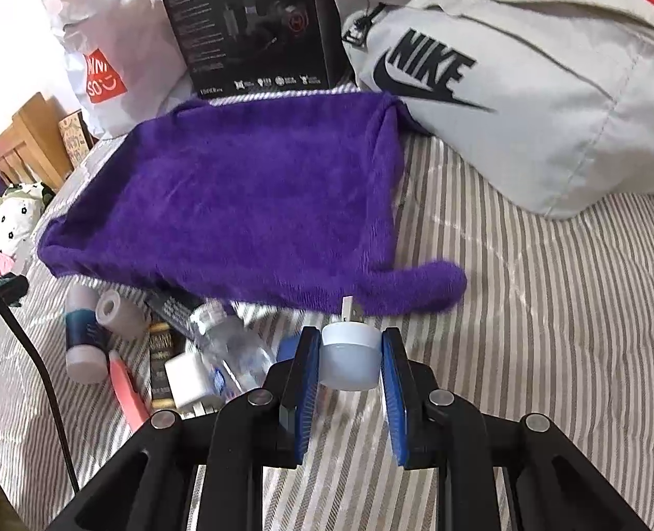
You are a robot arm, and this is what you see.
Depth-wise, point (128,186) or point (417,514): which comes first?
Point (417,514) is closest.
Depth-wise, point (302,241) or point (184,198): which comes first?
Point (302,241) is closest.
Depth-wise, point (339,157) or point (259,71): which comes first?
Point (339,157) is closest.
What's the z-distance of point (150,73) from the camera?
337 millimetres or so.
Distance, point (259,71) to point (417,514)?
Close to 466 millimetres.
